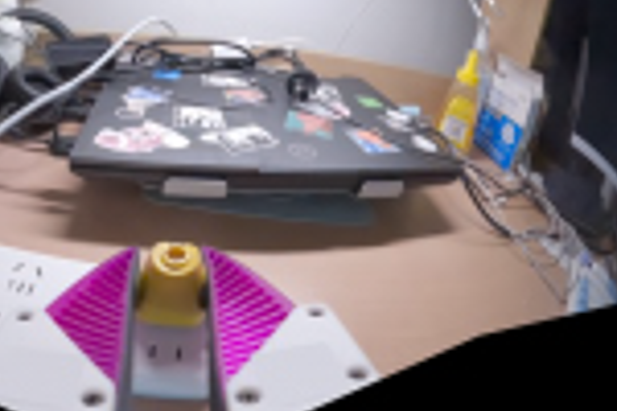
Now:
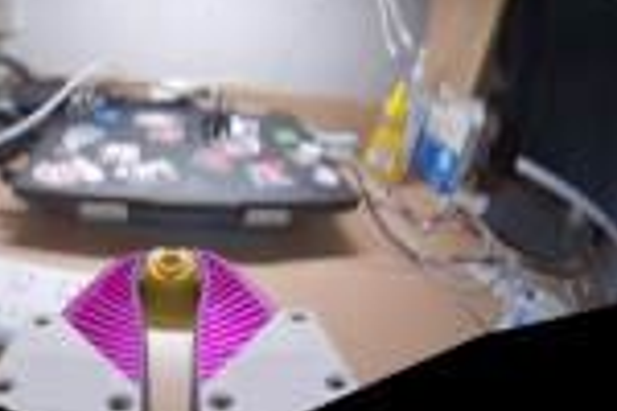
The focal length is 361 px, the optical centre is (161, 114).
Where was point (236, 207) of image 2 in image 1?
[351, 176]
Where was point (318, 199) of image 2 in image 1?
[426, 168]
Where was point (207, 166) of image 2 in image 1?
[305, 130]
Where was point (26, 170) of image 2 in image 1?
[83, 137]
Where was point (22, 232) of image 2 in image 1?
[77, 219]
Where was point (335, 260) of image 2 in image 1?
[434, 237]
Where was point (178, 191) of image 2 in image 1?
[285, 158]
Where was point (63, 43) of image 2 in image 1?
[99, 3]
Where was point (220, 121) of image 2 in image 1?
[307, 81]
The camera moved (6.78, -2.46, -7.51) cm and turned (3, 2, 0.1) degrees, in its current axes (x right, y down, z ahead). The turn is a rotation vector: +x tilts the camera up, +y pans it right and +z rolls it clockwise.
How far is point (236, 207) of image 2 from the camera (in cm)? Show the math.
In image 1: (351, 176)
Lens distortion: too large to triangulate
Depth by eye: about 32.3 cm
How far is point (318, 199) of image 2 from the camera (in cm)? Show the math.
In image 1: (426, 168)
Lens distortion: too large to triangulate
Depth by eye: about 32.6 cm
